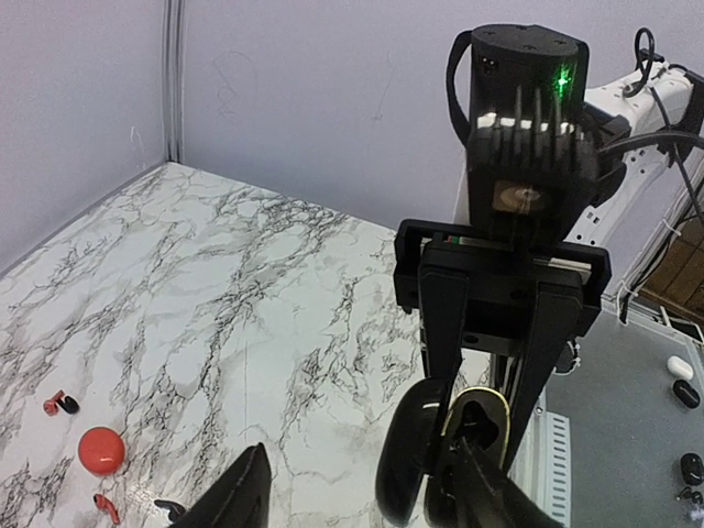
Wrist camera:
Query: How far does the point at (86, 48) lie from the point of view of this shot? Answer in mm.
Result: 422 millimetres or so.
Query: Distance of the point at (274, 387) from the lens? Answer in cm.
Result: Approximately 38.1 centimetres.
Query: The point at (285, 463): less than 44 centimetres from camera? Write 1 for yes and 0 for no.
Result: 1
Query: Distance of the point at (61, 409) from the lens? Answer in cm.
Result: Roughly 29.1 centimetres.
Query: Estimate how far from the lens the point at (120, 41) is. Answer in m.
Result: Depth: 0.481 metres.
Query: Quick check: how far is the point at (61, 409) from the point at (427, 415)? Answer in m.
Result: ~0.399 metres
